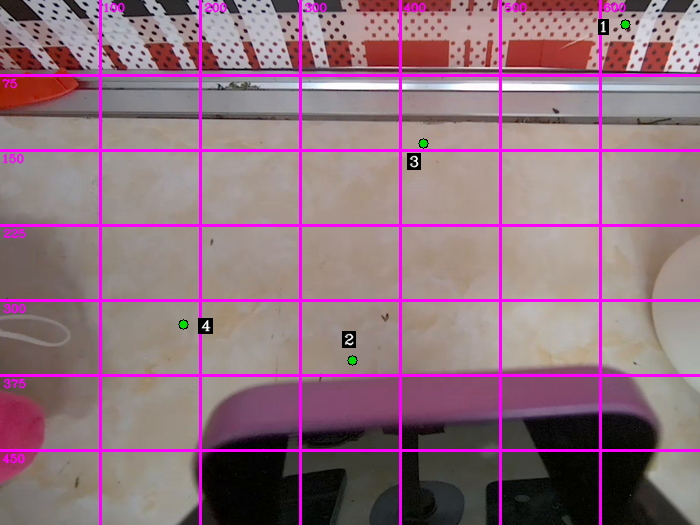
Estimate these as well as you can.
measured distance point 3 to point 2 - 0.142 m
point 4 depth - 0.259 m
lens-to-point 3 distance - 0.265 m
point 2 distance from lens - 0.232 m
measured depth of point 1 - 0.253 m
